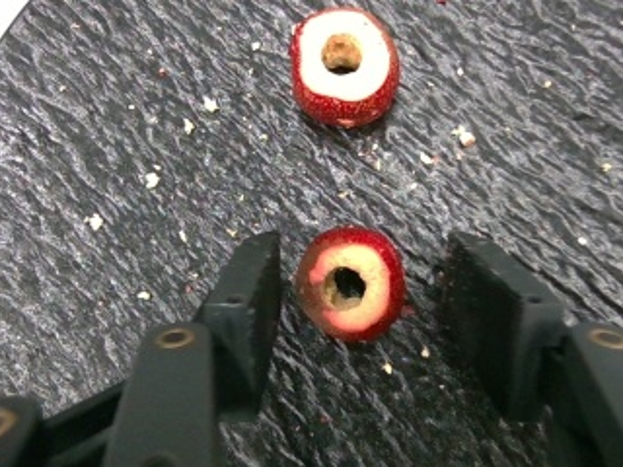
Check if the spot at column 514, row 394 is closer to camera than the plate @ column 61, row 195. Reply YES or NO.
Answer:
YES
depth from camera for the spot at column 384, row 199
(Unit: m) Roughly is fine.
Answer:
0.12 m
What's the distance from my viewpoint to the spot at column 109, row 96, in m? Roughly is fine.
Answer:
0.13 m
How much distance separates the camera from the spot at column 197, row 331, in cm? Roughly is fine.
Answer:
7 cm
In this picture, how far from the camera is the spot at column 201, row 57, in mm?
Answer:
131 mm
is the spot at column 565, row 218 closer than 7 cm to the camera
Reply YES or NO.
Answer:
NO
